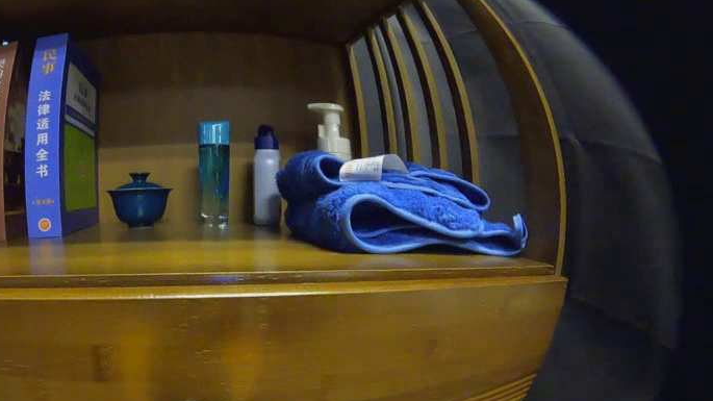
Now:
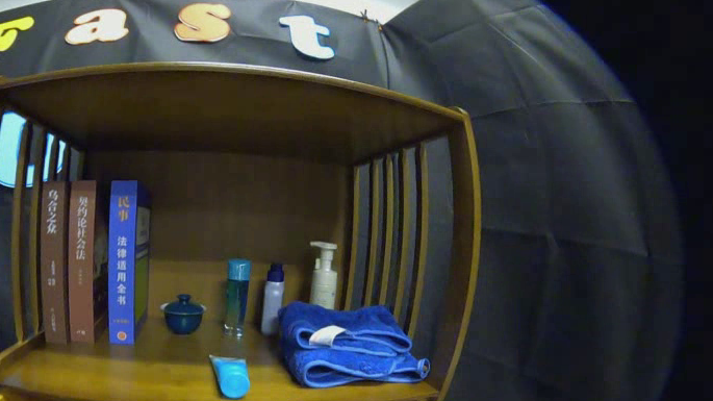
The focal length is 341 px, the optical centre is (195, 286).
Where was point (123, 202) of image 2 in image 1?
[48, 55]
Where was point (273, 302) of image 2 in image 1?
[267, 174]
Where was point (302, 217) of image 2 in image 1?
[291, 93]
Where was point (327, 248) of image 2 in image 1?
[331, 109]
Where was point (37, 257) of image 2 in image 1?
out of view
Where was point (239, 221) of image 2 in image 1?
[212, 98]
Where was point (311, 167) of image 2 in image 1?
[295, 44]
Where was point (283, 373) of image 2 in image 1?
[303, 244]
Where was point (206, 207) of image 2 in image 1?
[168, 85]
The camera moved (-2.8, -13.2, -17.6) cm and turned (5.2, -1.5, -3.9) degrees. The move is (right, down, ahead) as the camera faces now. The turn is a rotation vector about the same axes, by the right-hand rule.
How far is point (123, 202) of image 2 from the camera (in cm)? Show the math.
Match in image 1: (48, 55)
Lens distortion: too large to triangulate
Estimated depth: about 45.9 cm
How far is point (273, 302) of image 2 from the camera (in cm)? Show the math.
Match in image 1: (267, 174)
Lens distortion: too large to triangulate
Estimated depth: about 56.0 cm
